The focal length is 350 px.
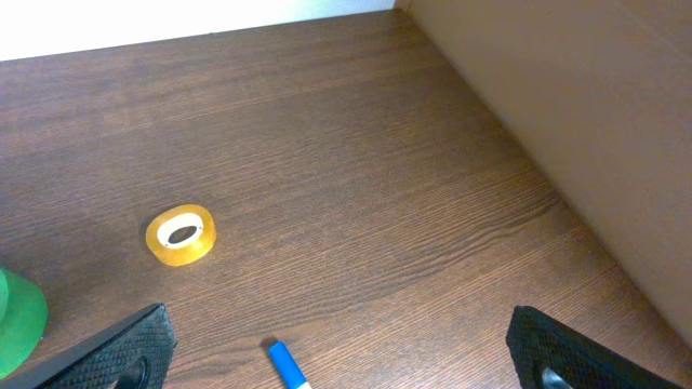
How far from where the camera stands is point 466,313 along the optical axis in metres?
0.342

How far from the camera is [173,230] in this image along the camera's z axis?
12.72 inches

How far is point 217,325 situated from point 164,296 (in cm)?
5.4

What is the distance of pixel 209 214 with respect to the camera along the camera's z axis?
330mm

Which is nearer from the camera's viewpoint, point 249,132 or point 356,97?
point 249,132

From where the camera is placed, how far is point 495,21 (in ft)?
1.523

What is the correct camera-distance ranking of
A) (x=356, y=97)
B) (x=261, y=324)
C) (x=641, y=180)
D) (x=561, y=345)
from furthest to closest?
(x=356, y=97), (x=641, y=180), (x=261, y=324), (x=561, y=345)

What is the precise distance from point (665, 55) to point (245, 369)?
46.5cm

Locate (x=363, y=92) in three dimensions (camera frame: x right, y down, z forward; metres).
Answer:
(0.029, -0.138, 0.482)

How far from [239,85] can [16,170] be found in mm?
245

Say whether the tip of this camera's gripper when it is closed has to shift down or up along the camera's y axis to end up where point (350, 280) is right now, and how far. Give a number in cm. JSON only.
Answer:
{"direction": "down", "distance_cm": 5.0}

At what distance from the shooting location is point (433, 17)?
56.1 centimetres

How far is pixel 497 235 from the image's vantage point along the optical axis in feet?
1.302

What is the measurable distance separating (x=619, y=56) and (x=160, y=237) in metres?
0.479

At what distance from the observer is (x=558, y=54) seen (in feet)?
1.325

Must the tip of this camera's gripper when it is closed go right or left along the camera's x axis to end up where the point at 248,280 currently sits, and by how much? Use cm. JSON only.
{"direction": "left", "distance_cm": 8.7}

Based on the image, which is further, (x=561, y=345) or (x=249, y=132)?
(x=249, y=132)

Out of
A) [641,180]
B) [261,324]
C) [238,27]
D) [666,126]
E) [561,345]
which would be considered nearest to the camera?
[561,345]

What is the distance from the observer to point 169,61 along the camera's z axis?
1.479 feet

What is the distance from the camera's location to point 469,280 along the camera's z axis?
1.187 feet

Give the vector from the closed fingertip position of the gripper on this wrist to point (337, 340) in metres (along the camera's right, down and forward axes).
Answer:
(-0.004, 0.096, 0.214)

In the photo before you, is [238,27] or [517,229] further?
[238,27]

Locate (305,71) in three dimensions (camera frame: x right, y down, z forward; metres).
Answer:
(-0.052, -0.167, 0.483)

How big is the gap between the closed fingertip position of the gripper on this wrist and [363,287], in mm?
251

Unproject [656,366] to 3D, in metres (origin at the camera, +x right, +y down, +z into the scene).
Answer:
(0.312, 0.173, 0.347)

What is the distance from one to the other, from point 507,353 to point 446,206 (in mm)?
160

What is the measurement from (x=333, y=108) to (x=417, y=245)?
0.207 meters
